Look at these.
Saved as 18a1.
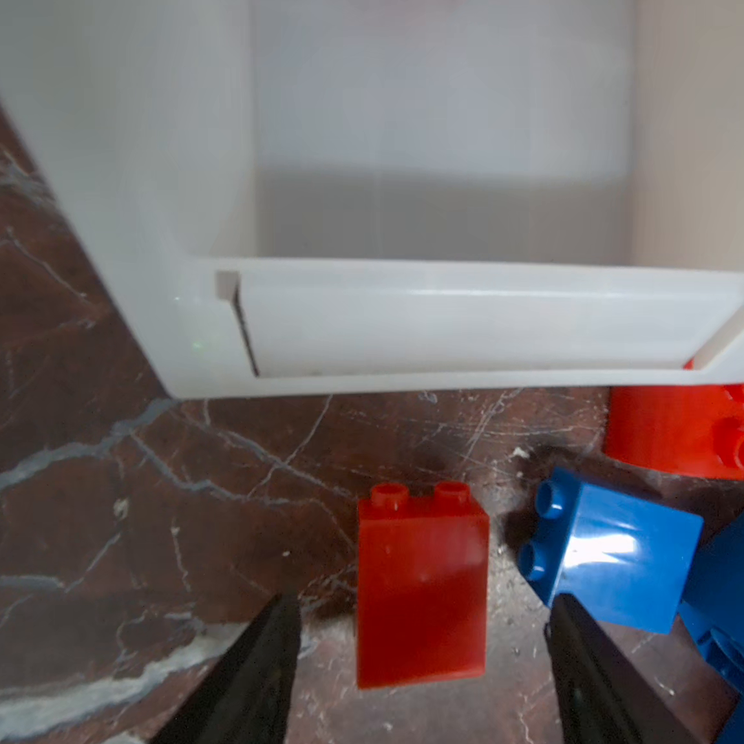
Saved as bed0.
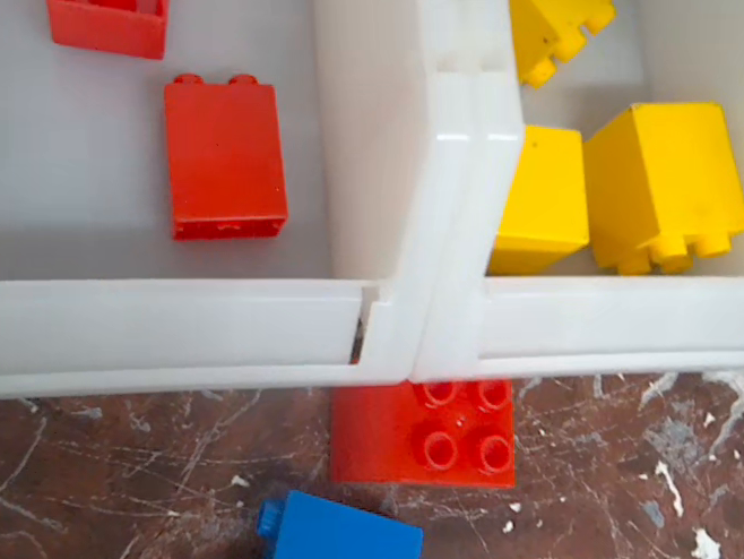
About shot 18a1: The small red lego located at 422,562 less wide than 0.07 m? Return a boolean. True
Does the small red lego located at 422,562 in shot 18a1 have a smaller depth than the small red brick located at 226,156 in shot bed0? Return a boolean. True
